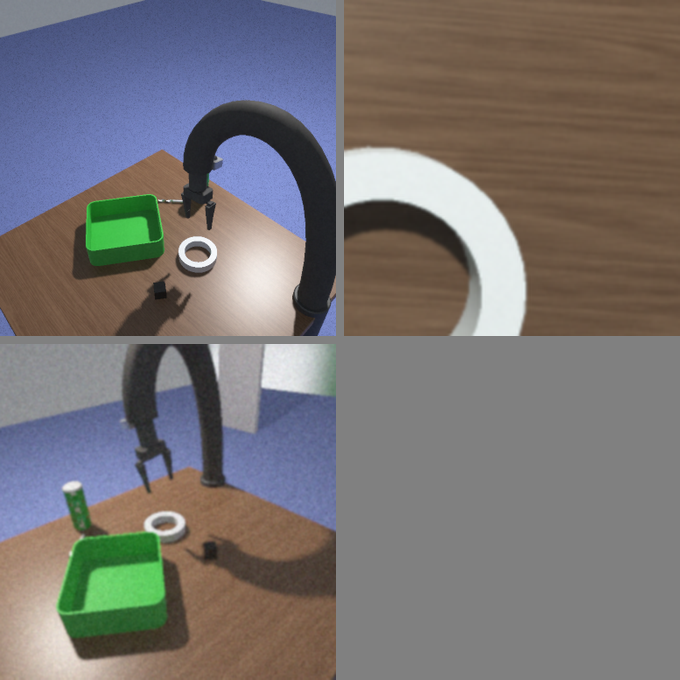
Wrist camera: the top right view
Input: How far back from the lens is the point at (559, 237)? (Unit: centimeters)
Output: 29.1
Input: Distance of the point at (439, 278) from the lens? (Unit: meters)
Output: 0.280
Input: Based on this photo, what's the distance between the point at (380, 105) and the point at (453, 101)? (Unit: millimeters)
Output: 28
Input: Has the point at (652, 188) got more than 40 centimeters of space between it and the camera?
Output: No
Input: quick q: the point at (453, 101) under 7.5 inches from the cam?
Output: No
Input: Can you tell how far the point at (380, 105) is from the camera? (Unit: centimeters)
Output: 26.7
